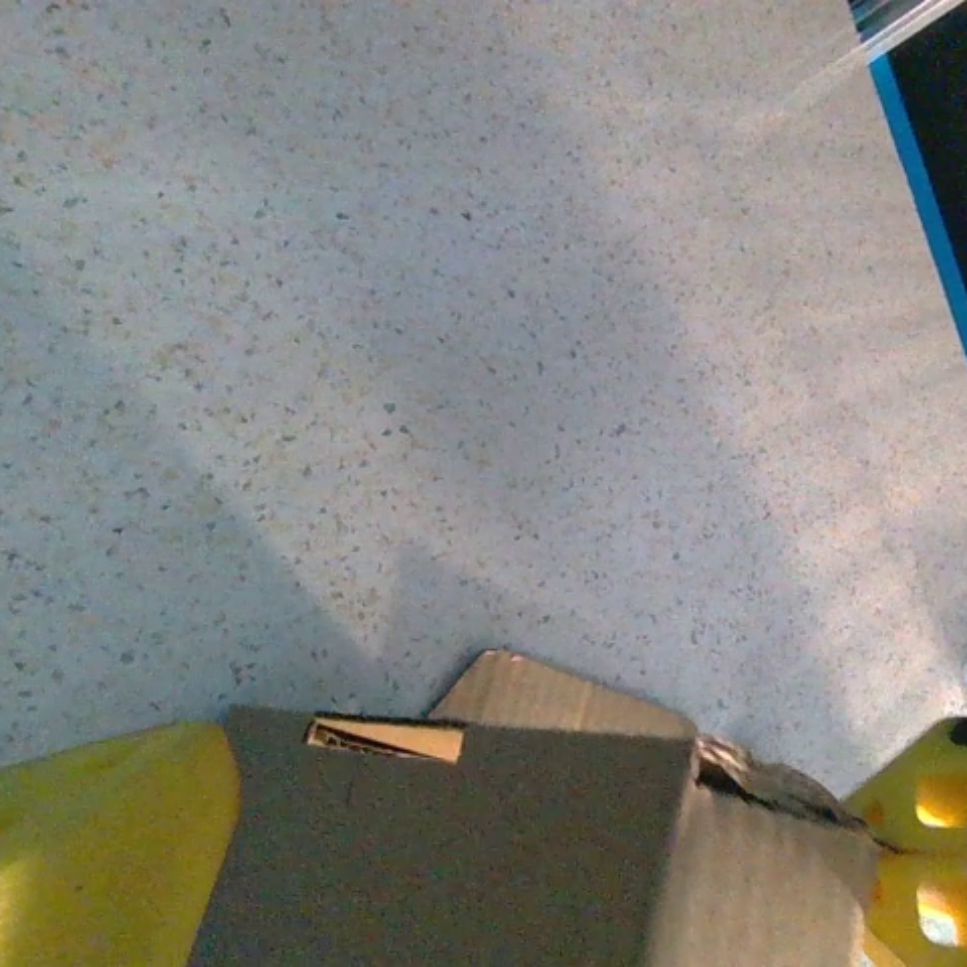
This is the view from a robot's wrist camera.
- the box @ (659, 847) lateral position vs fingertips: Right: 0.7 cm
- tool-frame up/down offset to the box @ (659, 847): Down: 1.7 cm
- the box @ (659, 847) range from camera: 10.3 cm
